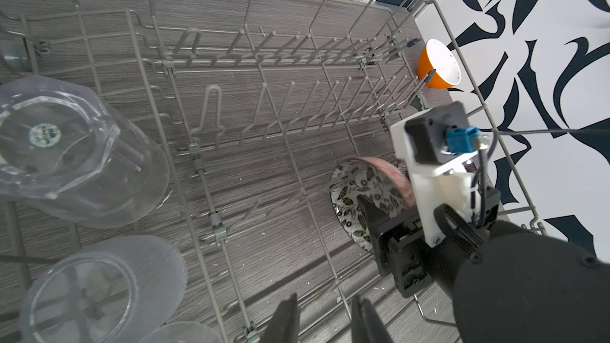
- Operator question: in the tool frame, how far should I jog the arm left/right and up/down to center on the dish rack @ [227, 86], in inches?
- Left by 5.1 inches, up by 1.5 inches.
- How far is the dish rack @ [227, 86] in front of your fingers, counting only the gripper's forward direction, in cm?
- 29.6 centimetres.
